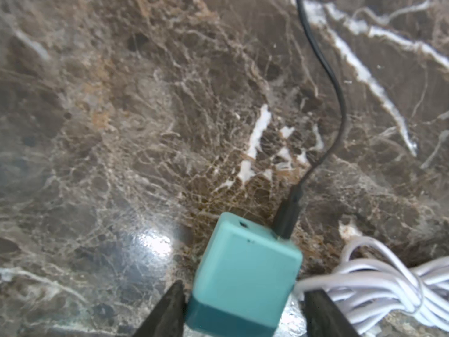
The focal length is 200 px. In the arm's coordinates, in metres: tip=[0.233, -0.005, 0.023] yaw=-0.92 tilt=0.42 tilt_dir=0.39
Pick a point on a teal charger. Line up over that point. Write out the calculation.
Teal charger: pixel (251, 263)
Going straight down, the gripper lands at: (241, 297)
Offset right in the image ≈ 0.002 m
Offset up in the image ≈ 0.021 m
Image right, in the arm's axes = (cos(yaw), sin(yaw)) = (cos(-0.92), sin(-0.92)) = (0.606, -0.796)
Image up, in the arm's axes = (-sin(yaw), cos(yaw)) = (0.796, 0.606)
Move = offset right * image right + offset up * image up = 0.002 * (0.606, -0.796) + 0.021 * (0.796, 0.606) = (0.018, 0.011) m
New position = tip + move = (0.233, -0.005) + (0.018, 0.011) = (0.251, 0.006) m
Distance to move = sqrt(0.018^2 + 0.011^2) = 0.021 m
Lined up before the move (within 0.02 m)? 0.021 >= 0.02, so no
